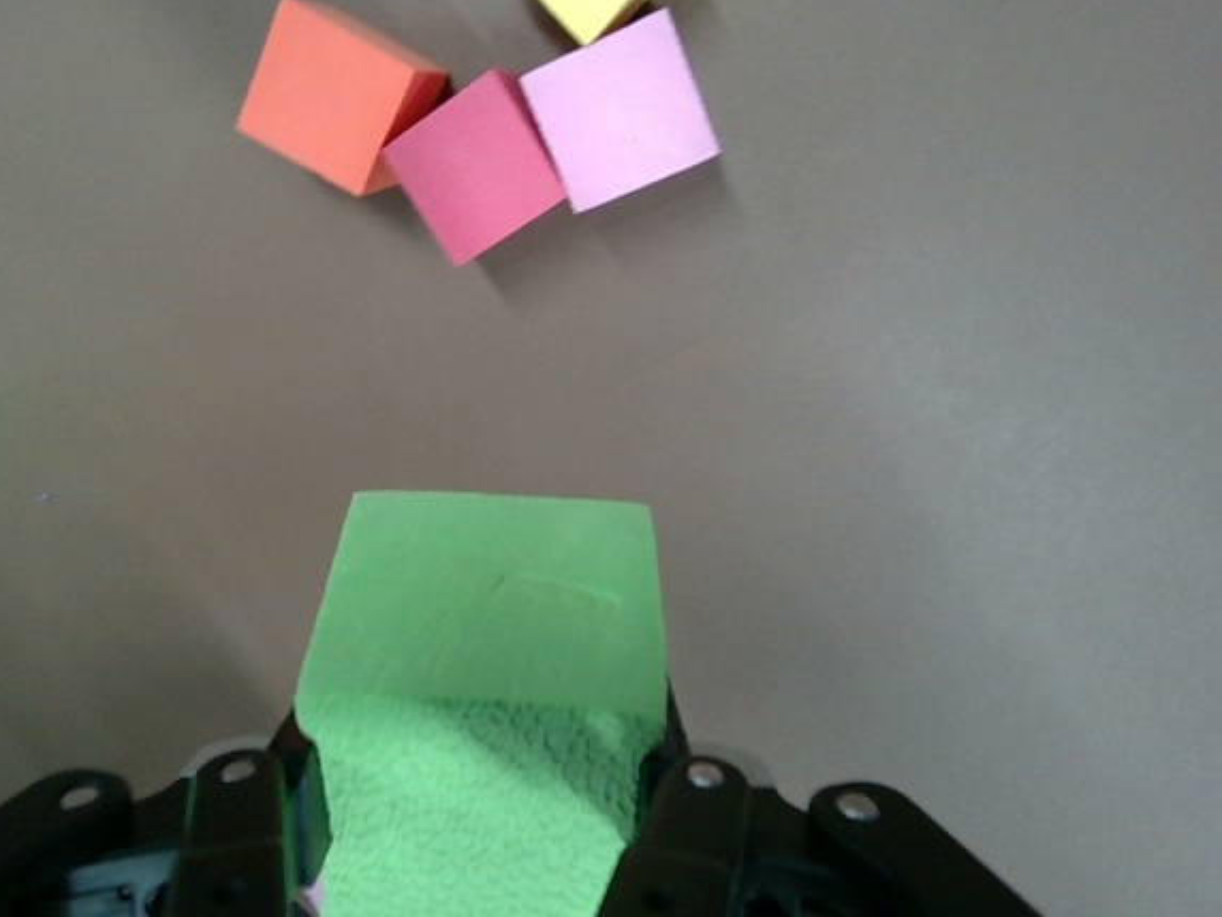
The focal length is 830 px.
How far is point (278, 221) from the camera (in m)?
0.431
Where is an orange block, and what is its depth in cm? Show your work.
Location: (336, 88)
Edge pixels: (261, 60), (402, 130)
Size in pixels = sqrt((402 - 261)^2 + (130 - 60)^2) = 157 px
Real size: about 6.5 cm
Distance from the camera = focal length * real size / size in pixels = 830 * 6.5 / 157 = 34.4 cm
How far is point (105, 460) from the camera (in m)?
0.499
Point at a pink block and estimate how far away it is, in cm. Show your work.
Location: (479, 178)
Edge pixels: (442, 106), (520, 226)
Size in pixels = sqrt((520 - 442)^2 + (226 - 106)^2) = 143 px
Real size: about 5.8 cm
Distance from the camera = focal length * real size / size in pixels = 830 * 5.8 / 143 = 33.7 cm
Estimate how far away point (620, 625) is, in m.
0.131
